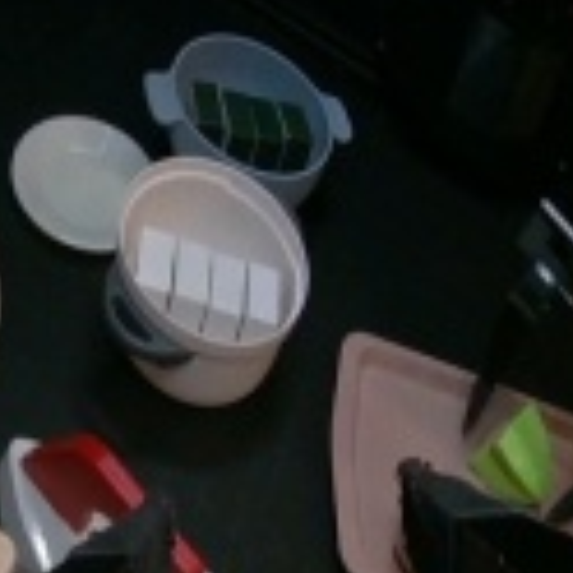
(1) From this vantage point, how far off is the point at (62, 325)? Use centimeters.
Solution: Approximately 41.2 centimeters.
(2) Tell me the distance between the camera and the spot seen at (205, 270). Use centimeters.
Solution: Approximately 41.9 centimeters.
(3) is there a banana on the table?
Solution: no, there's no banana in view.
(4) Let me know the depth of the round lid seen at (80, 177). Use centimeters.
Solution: Approximately 47.8 centimeters.
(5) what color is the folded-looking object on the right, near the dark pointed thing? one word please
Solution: green
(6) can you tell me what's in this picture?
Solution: a dim view of a dark surface with two tubs holding rows of white and dark green blocks, a round pale dish or lid beside them, a pink tray with a bright green object, and something red and white in the corner.
